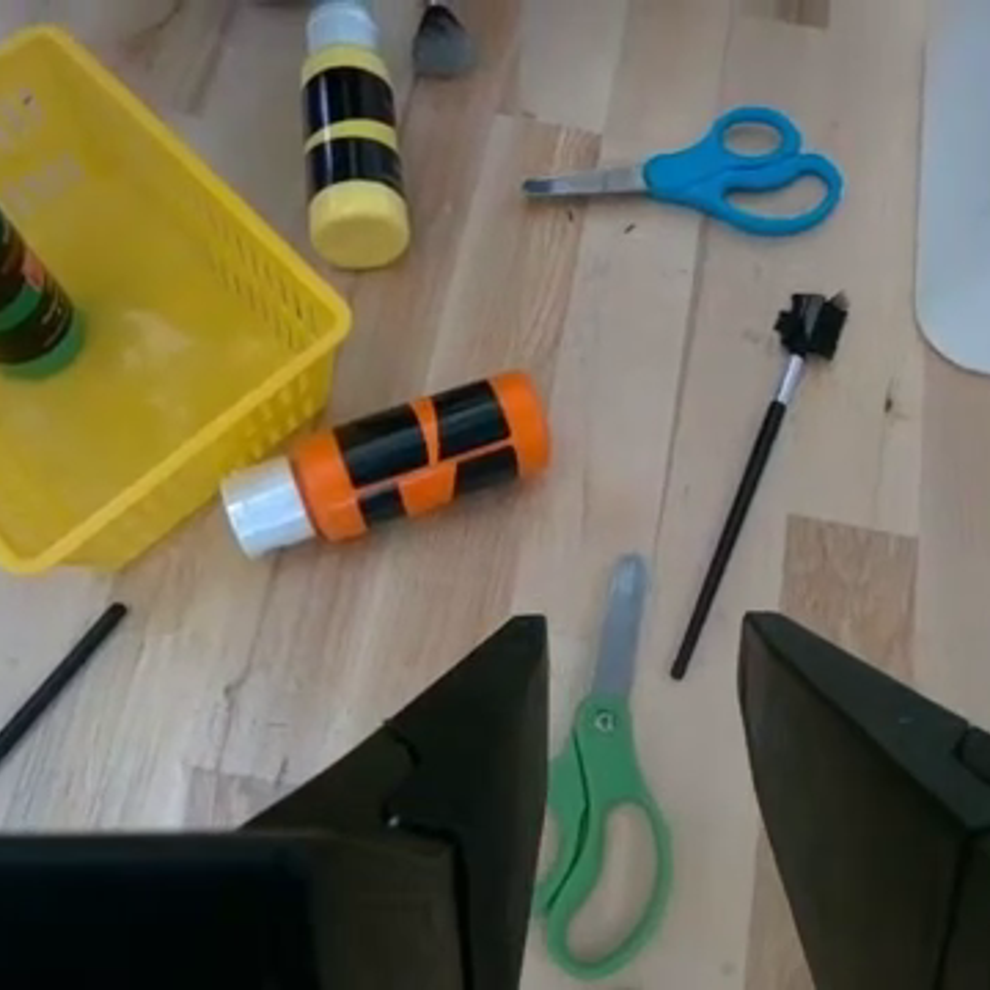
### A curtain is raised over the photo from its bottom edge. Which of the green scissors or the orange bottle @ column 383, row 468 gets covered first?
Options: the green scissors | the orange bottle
the green scissors

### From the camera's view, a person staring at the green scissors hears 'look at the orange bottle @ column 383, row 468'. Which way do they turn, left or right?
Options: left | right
left

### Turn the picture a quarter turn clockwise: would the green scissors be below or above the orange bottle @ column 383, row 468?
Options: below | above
below

